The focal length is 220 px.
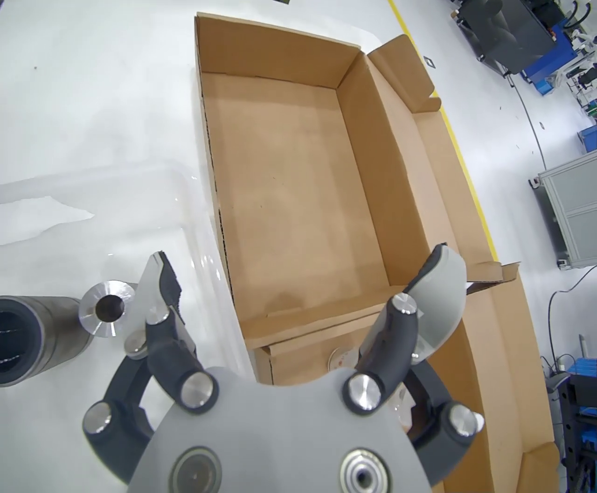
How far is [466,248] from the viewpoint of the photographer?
0.379 m

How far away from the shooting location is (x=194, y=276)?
0.718ft

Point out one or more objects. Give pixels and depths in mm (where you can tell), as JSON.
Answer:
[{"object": "shiny metal bushing", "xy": [103, 307], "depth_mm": 150}, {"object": "dark cylinder", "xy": [31, 334]}, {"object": "small white bottle", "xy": [342, 360], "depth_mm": 237}]

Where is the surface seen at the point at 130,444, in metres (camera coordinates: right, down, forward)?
(-0.046, 0.060, 0.062)

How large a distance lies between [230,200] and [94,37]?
260mm

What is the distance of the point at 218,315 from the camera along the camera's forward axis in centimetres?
21.7

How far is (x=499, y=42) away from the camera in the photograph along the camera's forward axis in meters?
2.183

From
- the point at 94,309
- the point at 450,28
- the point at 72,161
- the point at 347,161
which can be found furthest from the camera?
the point at 450,28

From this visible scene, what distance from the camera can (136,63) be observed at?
249 mm

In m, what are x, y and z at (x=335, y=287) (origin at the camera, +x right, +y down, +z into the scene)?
(0.055, 0.055, 0.259)

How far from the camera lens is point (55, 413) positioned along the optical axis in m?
0.162

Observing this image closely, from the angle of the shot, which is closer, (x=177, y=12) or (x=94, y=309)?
(x=94, y=309)

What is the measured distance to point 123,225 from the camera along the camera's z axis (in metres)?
0.198

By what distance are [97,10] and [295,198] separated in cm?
34.9

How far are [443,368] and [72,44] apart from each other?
579 mm

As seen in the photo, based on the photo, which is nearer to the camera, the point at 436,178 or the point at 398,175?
the point at 398,175

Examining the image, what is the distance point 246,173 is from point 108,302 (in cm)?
17.6

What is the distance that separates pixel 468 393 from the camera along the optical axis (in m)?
0.230
